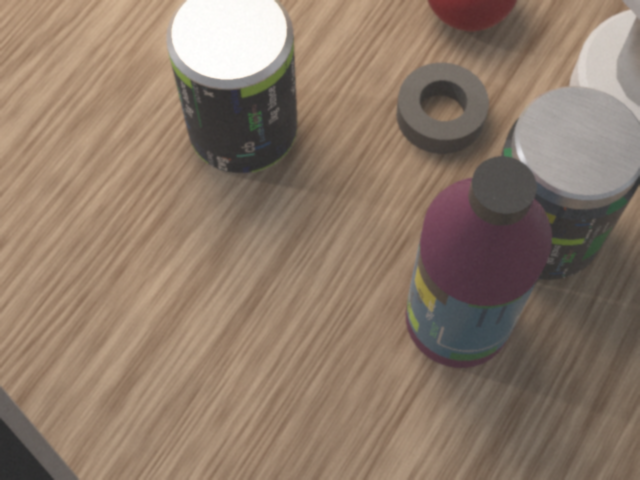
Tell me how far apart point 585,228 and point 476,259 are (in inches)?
4.07

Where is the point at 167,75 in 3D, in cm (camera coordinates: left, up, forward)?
(10.6, 11.4, 70.3)

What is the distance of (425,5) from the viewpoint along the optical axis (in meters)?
0.73

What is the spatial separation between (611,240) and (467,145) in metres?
0.11

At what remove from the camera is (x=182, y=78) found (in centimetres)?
58.5

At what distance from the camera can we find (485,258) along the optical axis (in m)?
0.49

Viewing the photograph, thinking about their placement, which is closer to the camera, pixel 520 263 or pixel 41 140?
pixel 520 263

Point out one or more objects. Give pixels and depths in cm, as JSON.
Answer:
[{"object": "can", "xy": [235, 81], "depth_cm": 57.2}]

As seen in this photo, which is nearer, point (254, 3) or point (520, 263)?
point (520, 263)

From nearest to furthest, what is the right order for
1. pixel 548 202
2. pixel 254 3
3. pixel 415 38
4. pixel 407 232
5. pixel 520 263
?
pixel 520 263
pixel 548 202
pixel 254 3
pixel 407 232
pixel 415 38

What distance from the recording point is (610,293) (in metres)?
0.63

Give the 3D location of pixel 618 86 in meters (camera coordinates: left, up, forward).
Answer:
(-0.194, 0.100, 0.656)

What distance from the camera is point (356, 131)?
0.68m

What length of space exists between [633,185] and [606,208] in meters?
0.02

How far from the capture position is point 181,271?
64.1 cm

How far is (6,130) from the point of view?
2.247 feet

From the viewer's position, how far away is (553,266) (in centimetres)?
61.2

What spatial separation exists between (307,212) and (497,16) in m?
0.19
